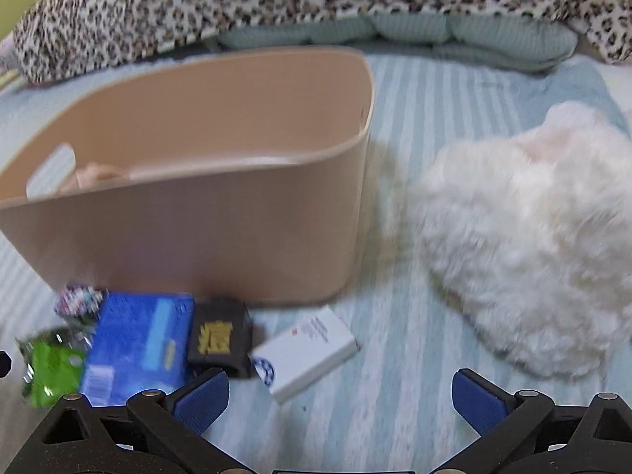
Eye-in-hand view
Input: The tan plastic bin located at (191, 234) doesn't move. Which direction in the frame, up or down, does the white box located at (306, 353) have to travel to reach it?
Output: Up.
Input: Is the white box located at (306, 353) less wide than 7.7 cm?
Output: Yep.
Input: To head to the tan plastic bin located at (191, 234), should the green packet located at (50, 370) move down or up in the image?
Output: Up.
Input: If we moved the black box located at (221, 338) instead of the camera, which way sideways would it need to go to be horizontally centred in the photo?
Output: Right.
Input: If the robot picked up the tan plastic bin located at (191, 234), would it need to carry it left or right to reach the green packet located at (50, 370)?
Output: Left.
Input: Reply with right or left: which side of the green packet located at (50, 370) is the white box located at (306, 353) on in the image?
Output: Right.
